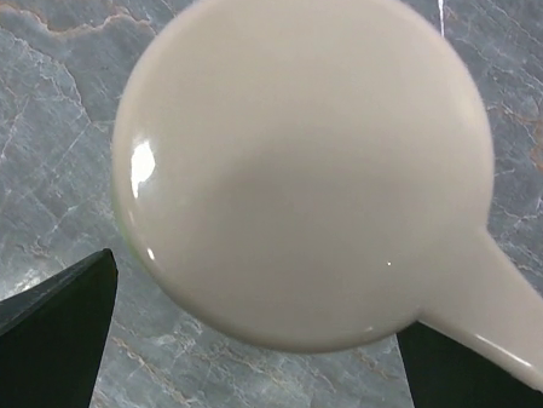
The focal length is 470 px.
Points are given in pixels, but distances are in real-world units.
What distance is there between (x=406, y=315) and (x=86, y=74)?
0.22m

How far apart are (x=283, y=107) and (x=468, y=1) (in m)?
0.24

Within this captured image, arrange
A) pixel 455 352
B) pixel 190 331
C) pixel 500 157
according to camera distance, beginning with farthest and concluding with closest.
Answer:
pixel 500 157
pixel 190 331
pixel 455 352

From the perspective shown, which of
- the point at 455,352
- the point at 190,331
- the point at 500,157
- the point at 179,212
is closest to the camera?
the point at 179,212

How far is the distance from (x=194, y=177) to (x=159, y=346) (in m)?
0.17

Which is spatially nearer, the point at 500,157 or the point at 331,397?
the point at 331,397

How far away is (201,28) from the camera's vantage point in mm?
74

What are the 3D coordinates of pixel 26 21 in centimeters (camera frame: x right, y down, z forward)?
(-12.5, -9.3, 23.6)

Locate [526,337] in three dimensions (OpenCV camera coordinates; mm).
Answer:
(39, 20, 72)

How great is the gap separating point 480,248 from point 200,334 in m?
0.18

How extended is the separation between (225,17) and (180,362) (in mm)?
188

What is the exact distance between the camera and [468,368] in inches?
3.66

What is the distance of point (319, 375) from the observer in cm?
23.1

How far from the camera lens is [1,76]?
0.23 m

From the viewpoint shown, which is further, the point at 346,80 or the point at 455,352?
the point at 455,352

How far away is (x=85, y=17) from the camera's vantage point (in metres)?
0.24

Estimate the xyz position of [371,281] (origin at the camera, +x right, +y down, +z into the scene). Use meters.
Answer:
(0.015, 0.012, 0.072)

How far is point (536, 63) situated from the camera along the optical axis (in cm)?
26.4

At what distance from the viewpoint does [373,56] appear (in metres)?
0.07

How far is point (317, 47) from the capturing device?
7.4 centimetres

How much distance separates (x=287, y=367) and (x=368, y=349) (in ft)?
0.14

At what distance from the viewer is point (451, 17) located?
26.2 cm

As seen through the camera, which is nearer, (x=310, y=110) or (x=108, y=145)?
(x=310, y=110)
